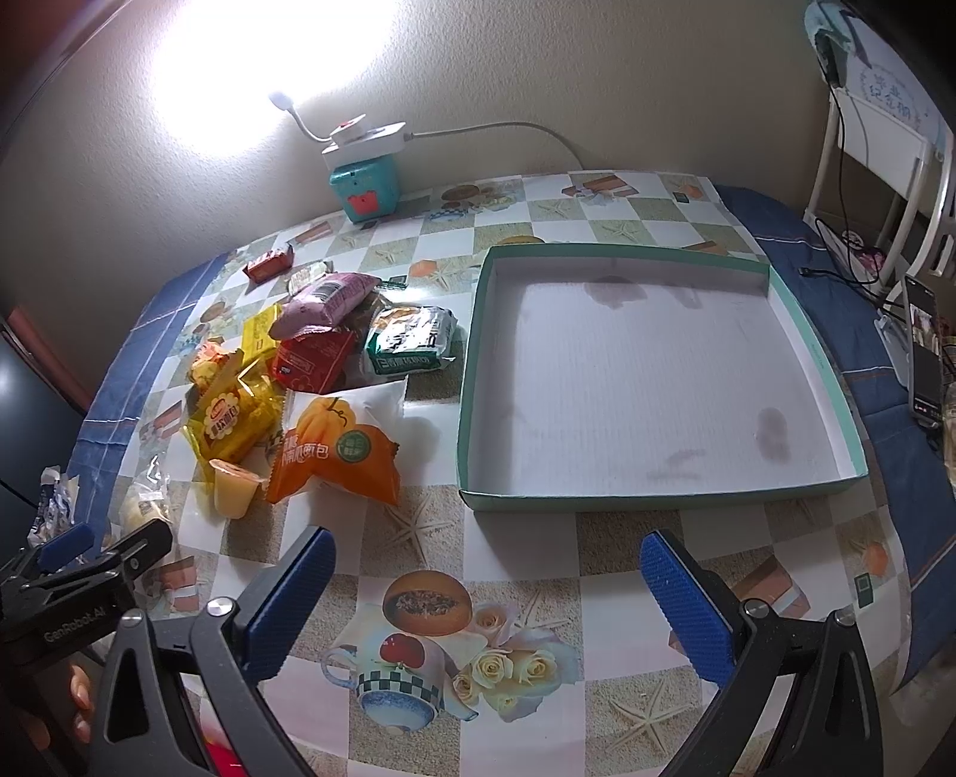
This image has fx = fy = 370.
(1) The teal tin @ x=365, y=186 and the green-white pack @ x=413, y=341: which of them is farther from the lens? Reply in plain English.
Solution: The teal tin is further.
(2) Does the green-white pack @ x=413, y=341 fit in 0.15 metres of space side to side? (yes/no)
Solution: yes
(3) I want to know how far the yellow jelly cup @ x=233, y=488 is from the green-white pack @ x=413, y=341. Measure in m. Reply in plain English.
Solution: roughly 0.169 metres
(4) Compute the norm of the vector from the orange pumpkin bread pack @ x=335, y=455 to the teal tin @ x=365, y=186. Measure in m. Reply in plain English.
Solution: 0.381 metres
